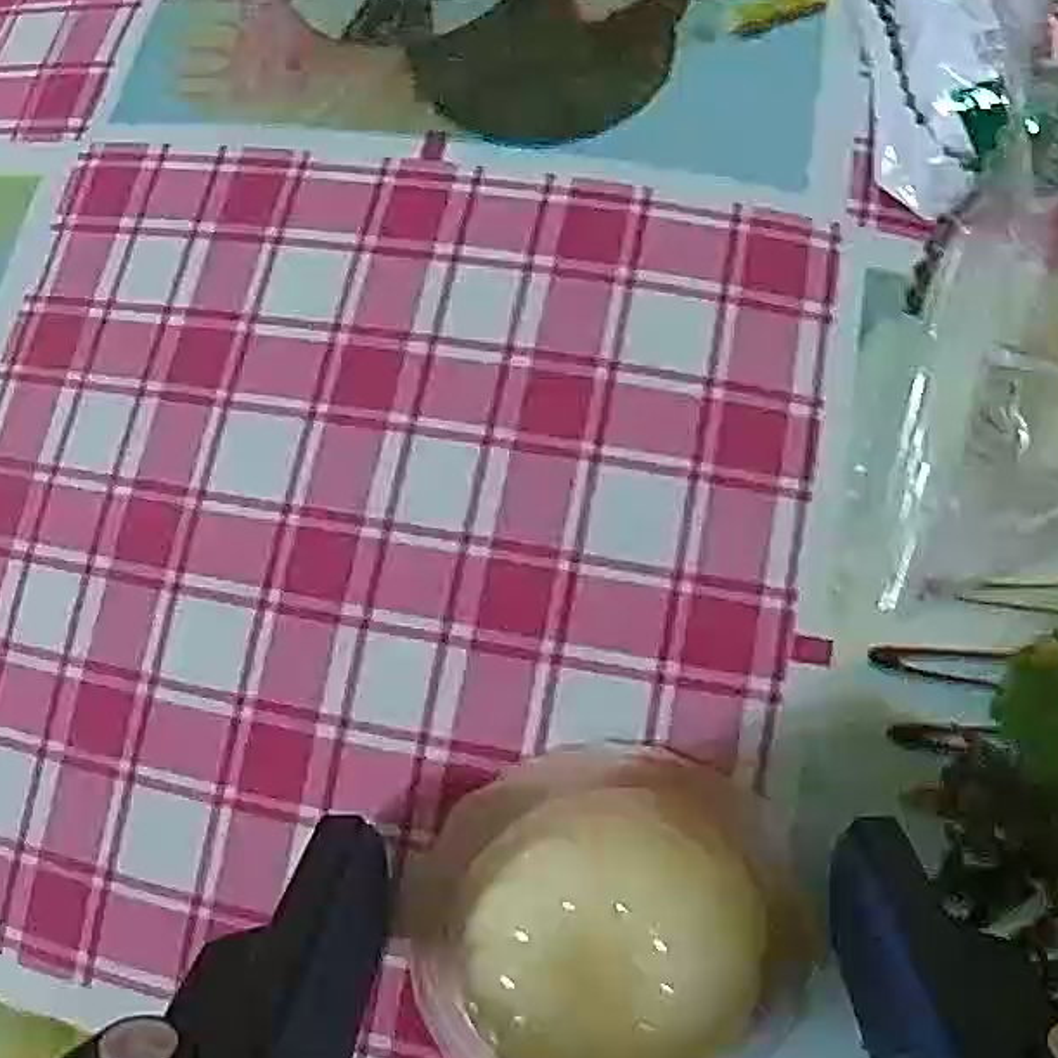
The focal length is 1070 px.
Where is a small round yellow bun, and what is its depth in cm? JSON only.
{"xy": [619, 925], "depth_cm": 9.1}
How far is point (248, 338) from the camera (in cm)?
14.4
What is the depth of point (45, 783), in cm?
12.8
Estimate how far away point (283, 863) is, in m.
0.126
